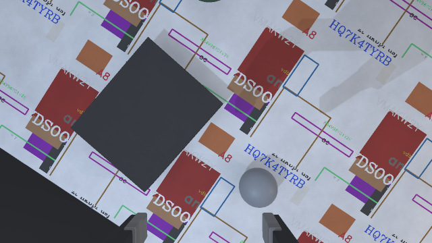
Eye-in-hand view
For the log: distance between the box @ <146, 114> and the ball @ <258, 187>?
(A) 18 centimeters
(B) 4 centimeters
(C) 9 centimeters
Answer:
A
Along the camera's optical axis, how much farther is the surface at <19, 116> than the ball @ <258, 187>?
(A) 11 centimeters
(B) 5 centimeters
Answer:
B
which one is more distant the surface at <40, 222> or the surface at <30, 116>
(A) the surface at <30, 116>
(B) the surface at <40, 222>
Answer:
B
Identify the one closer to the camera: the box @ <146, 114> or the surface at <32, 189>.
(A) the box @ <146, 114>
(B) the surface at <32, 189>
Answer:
A
